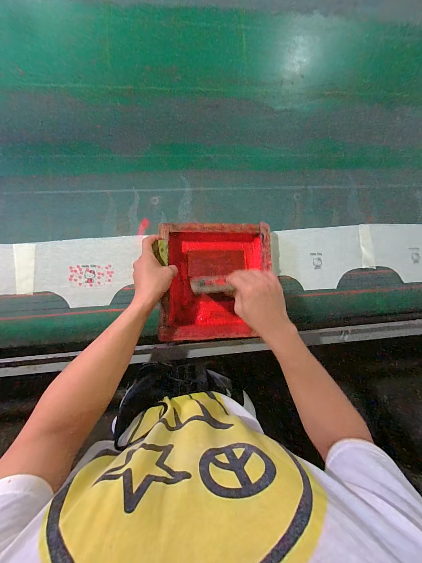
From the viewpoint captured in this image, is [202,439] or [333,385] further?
[333,385]

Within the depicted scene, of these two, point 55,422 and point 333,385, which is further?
point 333,385

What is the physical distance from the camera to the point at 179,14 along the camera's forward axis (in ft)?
1.826

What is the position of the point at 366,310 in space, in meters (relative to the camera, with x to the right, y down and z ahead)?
(0.393, 0.073, 0.589)

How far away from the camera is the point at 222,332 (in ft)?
1.698

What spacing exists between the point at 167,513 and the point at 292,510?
0.114 meters

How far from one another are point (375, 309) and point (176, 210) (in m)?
0.561

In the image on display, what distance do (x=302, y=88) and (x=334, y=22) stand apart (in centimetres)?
27.2

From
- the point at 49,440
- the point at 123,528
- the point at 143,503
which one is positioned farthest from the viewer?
the point at 49,440

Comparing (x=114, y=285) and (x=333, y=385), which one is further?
(x=114, y=285)

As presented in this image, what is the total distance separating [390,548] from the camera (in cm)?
19.0

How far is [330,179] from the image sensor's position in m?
0.609

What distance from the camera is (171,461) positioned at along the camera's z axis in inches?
11.01

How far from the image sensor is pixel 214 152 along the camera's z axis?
1.953ft

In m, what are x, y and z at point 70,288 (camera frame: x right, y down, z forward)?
(-0.312, 0.015, 0.521)

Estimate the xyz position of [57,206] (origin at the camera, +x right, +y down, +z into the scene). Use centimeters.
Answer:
(-35.4, -17.3, 54.0)

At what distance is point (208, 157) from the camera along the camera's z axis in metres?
0.592

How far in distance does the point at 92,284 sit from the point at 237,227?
0.353 meters

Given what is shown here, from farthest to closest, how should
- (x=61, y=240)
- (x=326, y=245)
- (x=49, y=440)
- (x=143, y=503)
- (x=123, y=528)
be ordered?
(x=326, y=245) → (x=61, y=240) → (x=49, y=440) → (x=143, y=503) → (x=123, y=528)

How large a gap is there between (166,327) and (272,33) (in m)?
0.827

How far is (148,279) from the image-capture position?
0.429 meters

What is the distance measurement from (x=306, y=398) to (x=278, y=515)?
20.7 cm

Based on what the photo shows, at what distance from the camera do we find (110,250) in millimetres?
539
